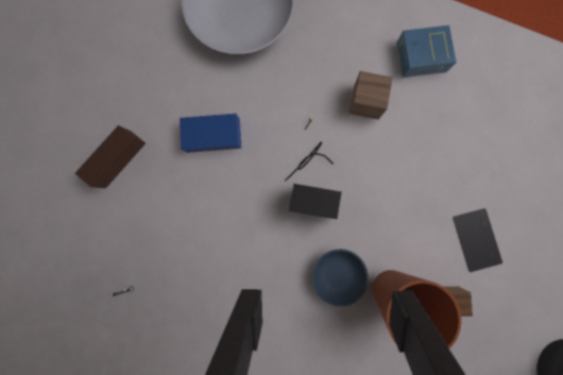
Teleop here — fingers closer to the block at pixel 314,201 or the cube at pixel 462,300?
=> block
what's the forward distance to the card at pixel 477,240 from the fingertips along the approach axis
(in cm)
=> 27.7
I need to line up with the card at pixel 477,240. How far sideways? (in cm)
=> right: 24.8
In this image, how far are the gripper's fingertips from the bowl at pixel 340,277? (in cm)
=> 30.0
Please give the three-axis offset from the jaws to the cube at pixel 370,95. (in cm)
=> right: 8.0 / up: 10.3 / forward: 30.4
